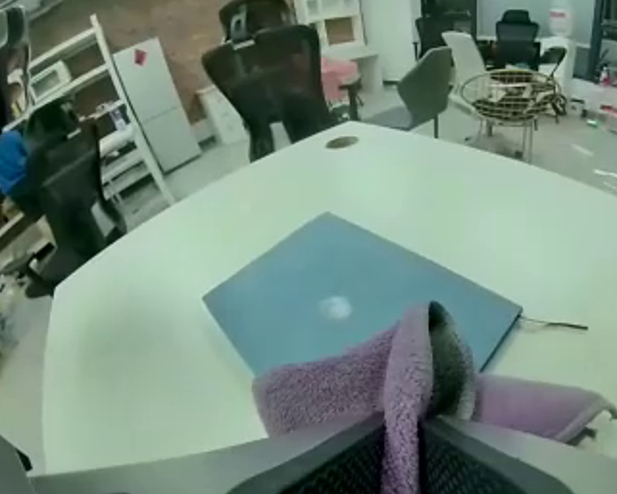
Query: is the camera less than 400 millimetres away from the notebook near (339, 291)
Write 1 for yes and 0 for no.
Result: 1
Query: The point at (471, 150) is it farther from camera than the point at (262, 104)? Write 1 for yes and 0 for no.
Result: 0
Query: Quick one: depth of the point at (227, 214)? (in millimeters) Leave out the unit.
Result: 403
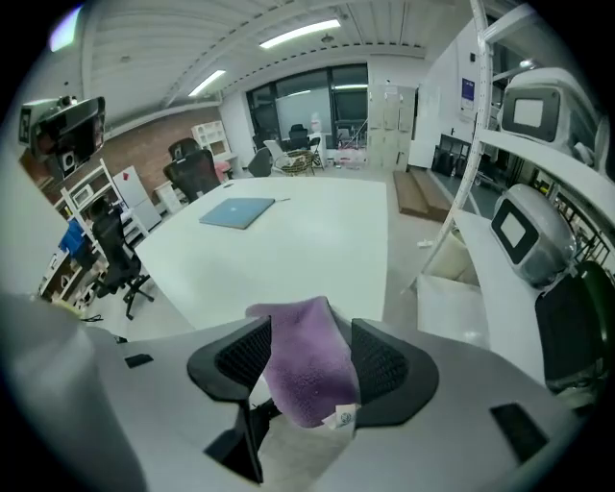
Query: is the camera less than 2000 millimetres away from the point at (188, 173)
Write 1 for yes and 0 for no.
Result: 1
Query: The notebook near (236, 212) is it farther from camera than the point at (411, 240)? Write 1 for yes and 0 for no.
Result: 0
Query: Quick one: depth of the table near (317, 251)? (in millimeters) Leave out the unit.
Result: 260
